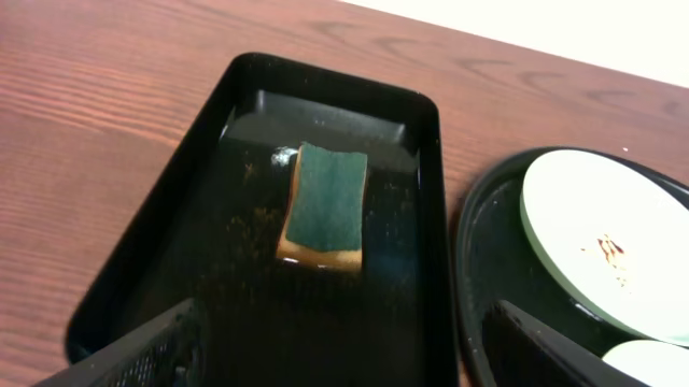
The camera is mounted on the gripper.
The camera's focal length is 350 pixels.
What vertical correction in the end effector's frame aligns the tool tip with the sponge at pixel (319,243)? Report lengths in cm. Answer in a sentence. It's 5.1 cm down.
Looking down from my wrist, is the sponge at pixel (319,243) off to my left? yes
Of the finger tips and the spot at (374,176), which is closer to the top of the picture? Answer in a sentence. The spot at (374,176) is closer to the top edge than the finger tips.
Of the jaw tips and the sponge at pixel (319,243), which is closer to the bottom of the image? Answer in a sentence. The jaw tips are closer to the bottom edge than the sponge at pixel (319,243).
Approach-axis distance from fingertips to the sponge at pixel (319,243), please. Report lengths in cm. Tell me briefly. Roughly 11.0 cm ahead of the tips.
